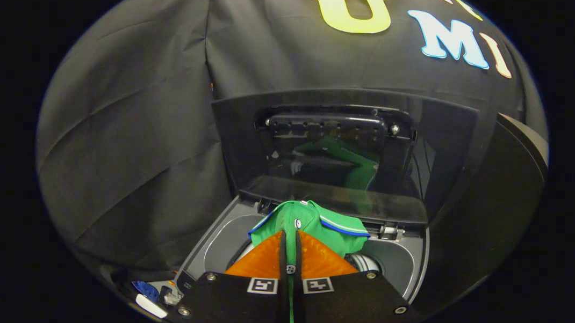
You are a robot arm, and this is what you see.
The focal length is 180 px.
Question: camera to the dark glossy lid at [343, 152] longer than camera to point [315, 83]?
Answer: no

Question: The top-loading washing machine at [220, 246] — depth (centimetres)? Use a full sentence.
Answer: Seen from the camera, the top-loading washing machine at [220, 246] lies at a depth of 28.1 centimetres.

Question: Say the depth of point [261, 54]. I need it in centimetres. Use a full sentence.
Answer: Seen from the camera, point [261, 54] lies at a depth of 55.9 centimetres.

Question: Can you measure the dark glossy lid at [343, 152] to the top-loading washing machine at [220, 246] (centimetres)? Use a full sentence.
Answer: The vector from the dark glossy lid at [343, 152] to the top-loading washing machine at [220, 246] has a length of 28.9 centimetres.

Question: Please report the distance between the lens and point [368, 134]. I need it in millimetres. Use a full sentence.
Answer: Point [368, 134] appears at a camera distance of 183 millimetres.

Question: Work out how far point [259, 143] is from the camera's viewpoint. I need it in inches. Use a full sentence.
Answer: From the lens, point [259, 143] is about 10.3 inches away.

